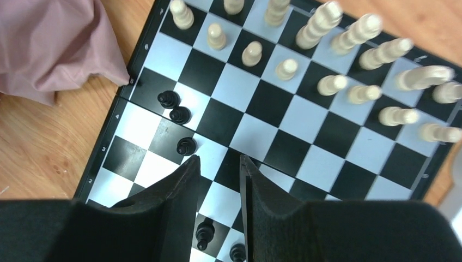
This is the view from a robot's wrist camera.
the black pawn at x=167, y=97 distance (gripper tips): 0.071 metres.
the pink cloth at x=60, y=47 L/R of the fingertips: Left.
the board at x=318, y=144 offset from gripper (L/R): Right: 0.082 metres.
camera-to-pink cloth distance: 0.176 metres.
the board forward separation from the gripper tips along the gripper's pointing direction: 0.038 metres.
